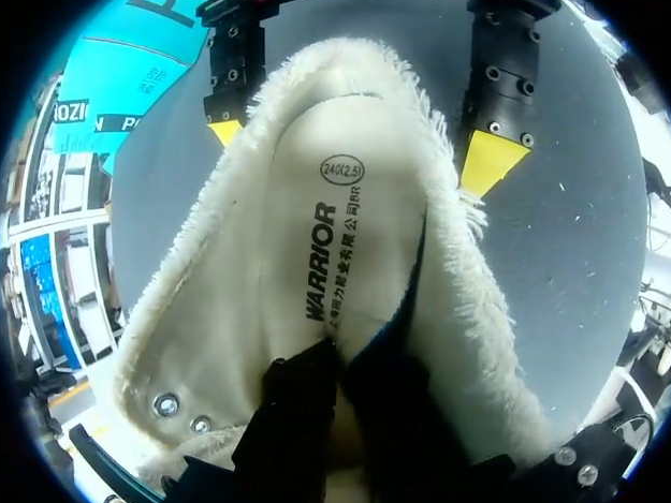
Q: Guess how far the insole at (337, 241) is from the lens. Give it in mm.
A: 84
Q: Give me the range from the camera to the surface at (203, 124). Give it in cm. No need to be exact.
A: 13
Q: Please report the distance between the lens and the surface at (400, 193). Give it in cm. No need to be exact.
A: 8
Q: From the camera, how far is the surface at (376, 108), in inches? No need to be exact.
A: 3
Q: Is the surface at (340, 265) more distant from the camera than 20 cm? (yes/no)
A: no
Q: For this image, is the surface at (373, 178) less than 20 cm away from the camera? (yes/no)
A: yes
